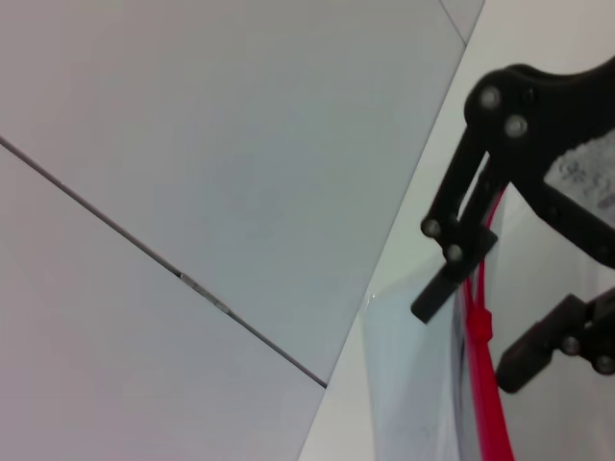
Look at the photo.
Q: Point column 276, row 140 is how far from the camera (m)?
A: 0.424 meters
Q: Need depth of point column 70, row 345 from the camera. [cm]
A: 31.9 centimeters
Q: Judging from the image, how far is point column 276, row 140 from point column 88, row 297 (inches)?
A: 6.8 inches
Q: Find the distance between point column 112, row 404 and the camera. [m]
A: 0.333 meters
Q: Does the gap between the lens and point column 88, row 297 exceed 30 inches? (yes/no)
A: No
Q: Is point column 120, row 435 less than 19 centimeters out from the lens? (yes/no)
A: No
